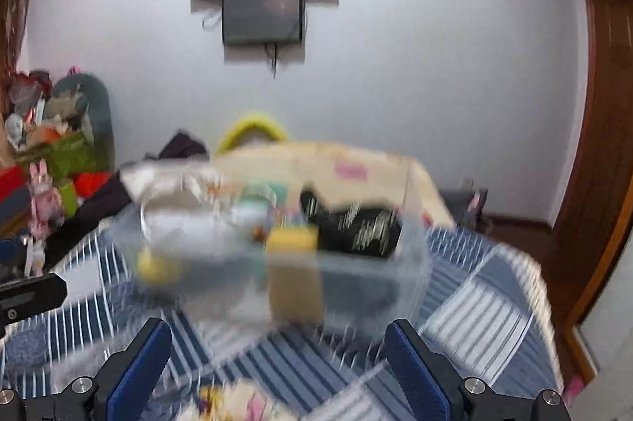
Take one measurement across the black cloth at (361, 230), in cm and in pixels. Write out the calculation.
Physical size ≈ 7.0 cm
Endpoints: (305, 218), (398, 239)
Size in pixels = √((398 − 305)² + (239 − 218)²) = 95 px
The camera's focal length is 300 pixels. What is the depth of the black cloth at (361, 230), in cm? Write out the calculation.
Depth = focal length × physical size ÷ size in pixels = 300 × 7.0 ÷ 95 = 22.1 cm
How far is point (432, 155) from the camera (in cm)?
147.9
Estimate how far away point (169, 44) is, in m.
1.286
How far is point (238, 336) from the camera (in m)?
0.228
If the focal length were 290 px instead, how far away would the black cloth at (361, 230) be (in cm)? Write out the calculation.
Depth = focal length × physical size ÷ size in pixels = 290 × 7.0 ÷ 95 = 21.4 cm
